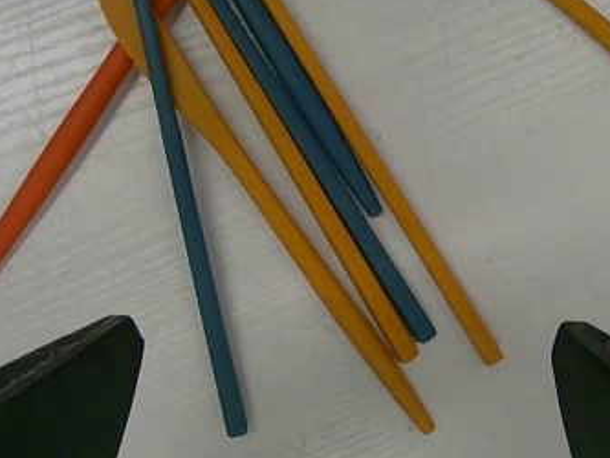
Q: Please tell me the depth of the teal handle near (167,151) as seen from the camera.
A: about 22.4 centimeters
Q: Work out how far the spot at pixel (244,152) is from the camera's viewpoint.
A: about 22.9 centimeters
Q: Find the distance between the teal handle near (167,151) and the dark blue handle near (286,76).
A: about 4.3 centimeters
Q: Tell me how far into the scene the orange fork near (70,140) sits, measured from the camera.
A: about 22.8 centimeters
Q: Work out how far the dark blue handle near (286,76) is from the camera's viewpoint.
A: about 22.7 centimeters
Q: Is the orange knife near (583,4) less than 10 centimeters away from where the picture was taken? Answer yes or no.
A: no
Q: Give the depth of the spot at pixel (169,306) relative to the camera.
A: about 23.8 centimeters
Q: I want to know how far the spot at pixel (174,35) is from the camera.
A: about 23.0 centimeters
